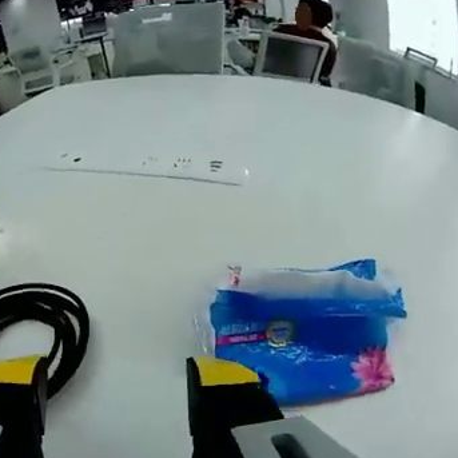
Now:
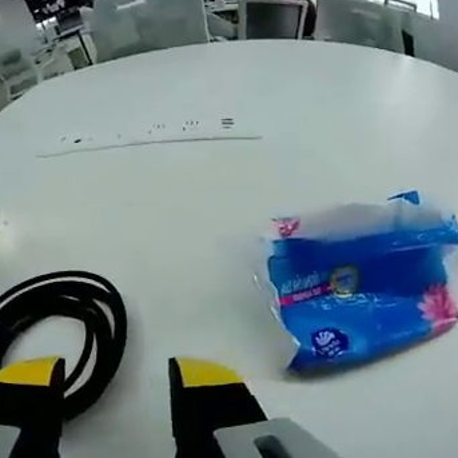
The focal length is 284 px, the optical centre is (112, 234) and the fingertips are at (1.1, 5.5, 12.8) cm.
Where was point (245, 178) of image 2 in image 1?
[218, 223]
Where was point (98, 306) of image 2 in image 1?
[67, 316]
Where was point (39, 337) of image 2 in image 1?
[16, 336]
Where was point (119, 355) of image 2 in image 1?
[78, 361]
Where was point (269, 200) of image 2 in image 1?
[234, 248]
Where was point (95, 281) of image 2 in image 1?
[66, 295]
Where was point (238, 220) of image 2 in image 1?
[201, 262]
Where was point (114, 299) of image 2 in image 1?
[81, 313]
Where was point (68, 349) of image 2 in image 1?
[40, 349]
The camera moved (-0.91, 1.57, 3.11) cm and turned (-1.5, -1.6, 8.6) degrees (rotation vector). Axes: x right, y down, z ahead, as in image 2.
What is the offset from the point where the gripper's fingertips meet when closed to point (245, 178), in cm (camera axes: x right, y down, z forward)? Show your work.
In image 1: (218, 223)
Lens distortion: too large to triangulate
Estimated depth ≈ 22.5 cm
Right of the camera ≈ 11.5 cm
Down from the camera ≈ -4.9 cm
Offset = (right, down, depth) - fingertips = (11.5, -4.9, 22.5) - (1.1, 5.5, 12.8) = (10.4, -10.4, 9.7) cm
Is that point where the fingertips would close? no
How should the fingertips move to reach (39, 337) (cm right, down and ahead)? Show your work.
In image 1: (16, 336)
Lens distortion: too large to triangulate
Estimated depth ≈ 18.4 cm
Right of the camera ≈ -5.1 cm
Down from the camera ≈ 7.2 cm
Offset = (right, down, depth) - fingertips = (-5.1, 7.2, 18.4) - (1.1, 5.5, 12.8) = (-6.2, 1.7, 5.6) cm
Is that point where the fingertips would close? no
